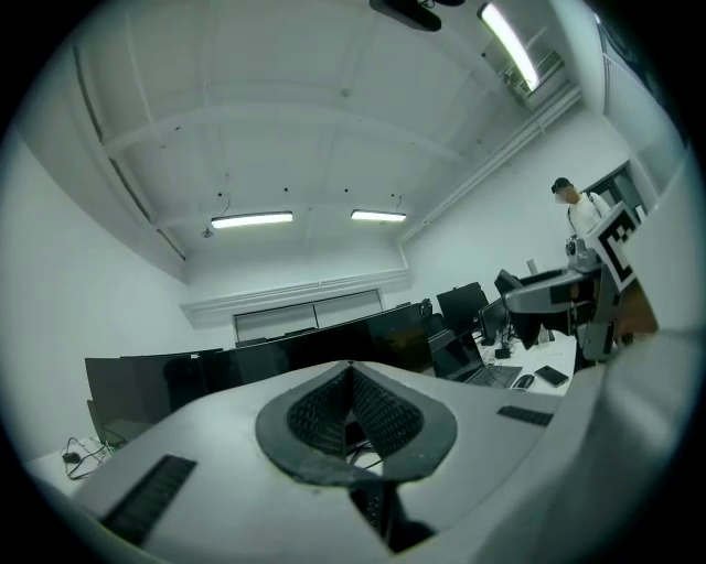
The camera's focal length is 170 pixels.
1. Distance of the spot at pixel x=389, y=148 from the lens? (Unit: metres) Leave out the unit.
2.25
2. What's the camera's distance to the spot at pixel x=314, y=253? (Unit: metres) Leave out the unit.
3.89
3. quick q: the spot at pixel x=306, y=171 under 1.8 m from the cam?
No.
